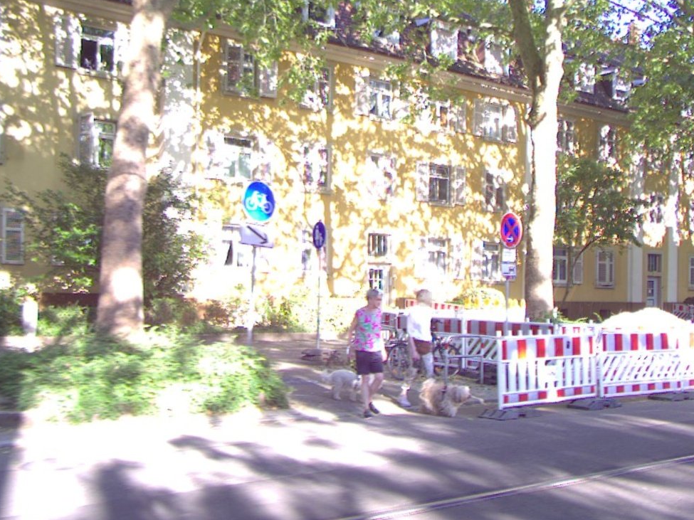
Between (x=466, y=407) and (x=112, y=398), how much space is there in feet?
15.3

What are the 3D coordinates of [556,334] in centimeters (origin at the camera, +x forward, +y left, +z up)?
(1017, -297, -103)

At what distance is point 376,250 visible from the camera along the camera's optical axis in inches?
1072

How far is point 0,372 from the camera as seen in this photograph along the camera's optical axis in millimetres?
8906

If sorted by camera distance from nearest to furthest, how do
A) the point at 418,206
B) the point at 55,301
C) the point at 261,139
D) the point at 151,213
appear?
1. the point at 55,301
2. the point at 151,213
3. the point at 261,139
4. the point at 418,206

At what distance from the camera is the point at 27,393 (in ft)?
26.0

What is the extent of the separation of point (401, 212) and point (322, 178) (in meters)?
3.88

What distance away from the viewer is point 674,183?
38.8 metres

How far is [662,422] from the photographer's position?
848cm

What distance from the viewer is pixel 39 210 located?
20511 mm

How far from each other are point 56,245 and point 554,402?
43.3ft

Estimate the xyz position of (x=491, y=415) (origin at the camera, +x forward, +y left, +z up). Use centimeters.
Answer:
(885, -179, -188)

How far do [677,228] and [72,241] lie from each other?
32.4m

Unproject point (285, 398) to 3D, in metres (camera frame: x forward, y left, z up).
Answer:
(9.52, 0.85, -1.82)

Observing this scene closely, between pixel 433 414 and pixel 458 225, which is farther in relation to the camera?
pixel 458 225

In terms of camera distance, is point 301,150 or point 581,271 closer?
point 301,150

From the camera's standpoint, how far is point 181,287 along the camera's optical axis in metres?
22.5

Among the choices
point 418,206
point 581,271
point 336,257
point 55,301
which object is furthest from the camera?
point 581,271

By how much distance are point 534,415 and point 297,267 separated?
16721 mm

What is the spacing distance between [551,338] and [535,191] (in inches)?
229

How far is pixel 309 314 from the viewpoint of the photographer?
21524 mm

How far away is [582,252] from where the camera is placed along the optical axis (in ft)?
113

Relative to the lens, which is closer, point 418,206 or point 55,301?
point 55,301
